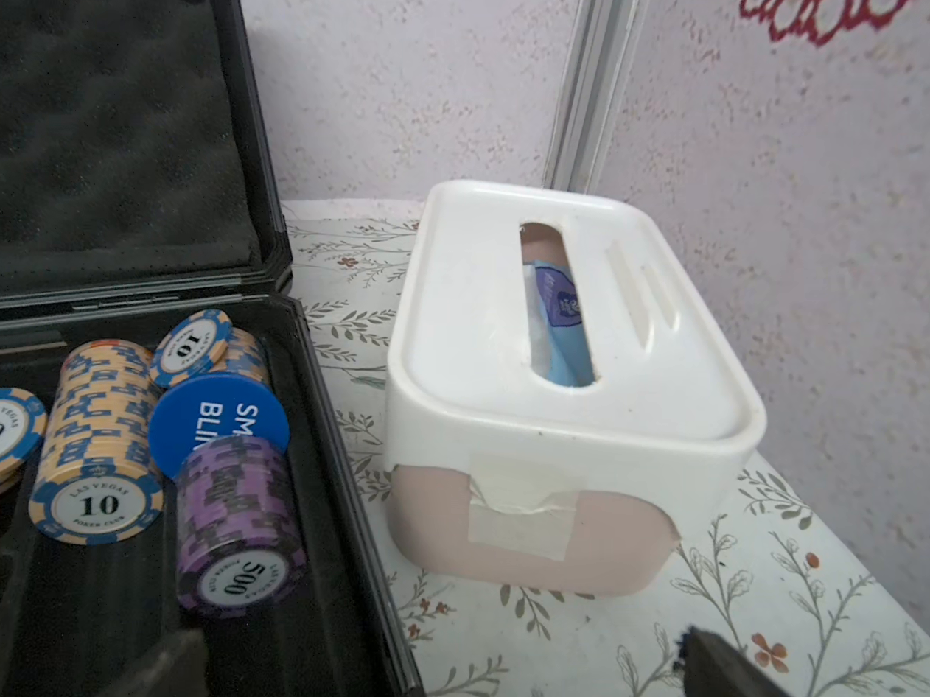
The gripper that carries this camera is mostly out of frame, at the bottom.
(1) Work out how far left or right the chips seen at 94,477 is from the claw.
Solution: 123 mm left.
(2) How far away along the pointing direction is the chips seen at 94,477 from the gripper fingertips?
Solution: 76 mm.
